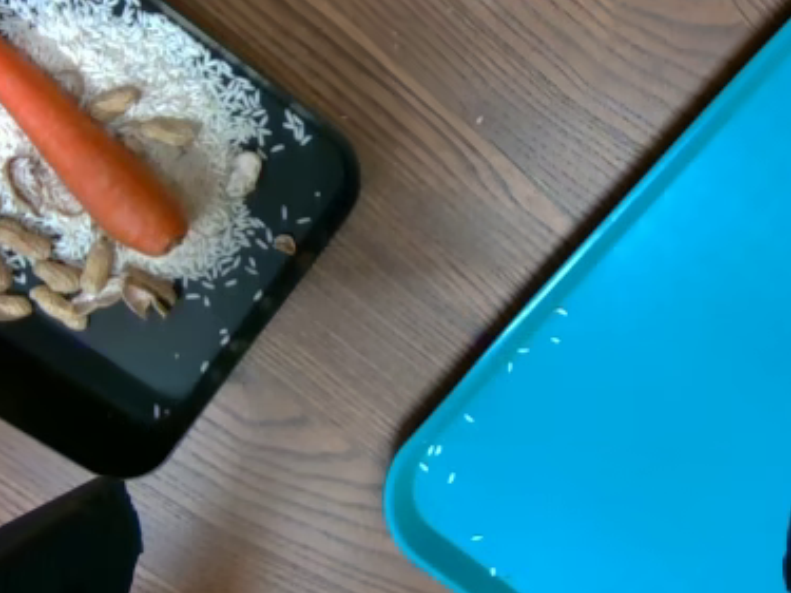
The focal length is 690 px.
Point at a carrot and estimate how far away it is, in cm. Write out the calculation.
Position in the image: (121, 195)
Edges: (33, 143), (77, 103)
Size in pixels = sqrt((77 - 33)^2 + (143 - 103)^2) = 59 px
True size: about 2.4 cm
Depth = focal length * true size / size in pixels = 690 * 2.4 / 59 = 28.1 cm
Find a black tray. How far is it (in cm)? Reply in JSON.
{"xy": [104, 389], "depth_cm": 32.8}
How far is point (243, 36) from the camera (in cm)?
30.2
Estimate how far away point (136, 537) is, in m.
0.098
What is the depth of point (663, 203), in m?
0.333
